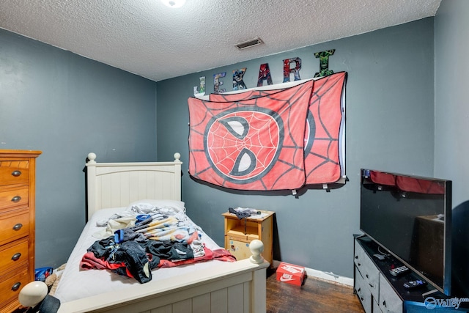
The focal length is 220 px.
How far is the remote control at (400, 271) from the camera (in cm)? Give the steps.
Edges: (390, 274), (408, 268)
True size across the view ≈ 11.8 cm
Size in pixels = √((408 - 390)² + (274 - 268)²) = 19 px
Distance = focal length × true size / size in pixels = 220 × 11.8 / 19 = 136.6 cm
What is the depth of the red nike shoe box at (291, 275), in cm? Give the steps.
Edges: (276, 270), (305, 277)
True size across the view ≈ 30.0 cm
Size in pixels = √((305 - 276)² + (277 - 270)²) = 30 px
Distance = focal length × true size / size in pixels = 220 × 30.0 / 30 = 220.0 cm
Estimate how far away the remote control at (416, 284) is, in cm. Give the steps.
Edges: (403, 286), (425, 281)
True size across the view ≈ 12.2 cm
Size in pixels = √((425 - 403)² + (286 - 281)²) = 23 px
Distance = focal length × true size / size in pixels = 220 × 12.2 / 23 = 116.7 cm
